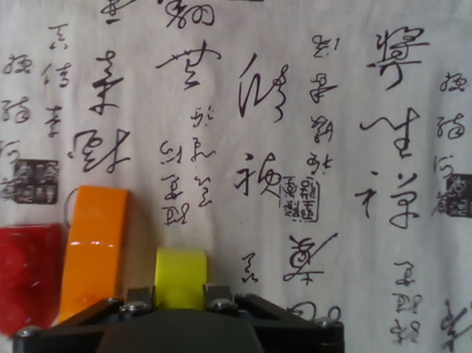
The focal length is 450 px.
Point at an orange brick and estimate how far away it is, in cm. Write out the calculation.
Position in the image: (93, 249)
Edges: (65, 253), (120, 258)
Size in the image = √((120 − 65)² + (258 − 253)²) = 55 px
Physical size ≈ 3.3 cm
Depth = focal length × physical size / size in the image = 450 × 3.3 / 55 = 27.0 cm
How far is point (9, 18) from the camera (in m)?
0.309
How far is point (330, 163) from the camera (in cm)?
31.9
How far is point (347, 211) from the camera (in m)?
0.319
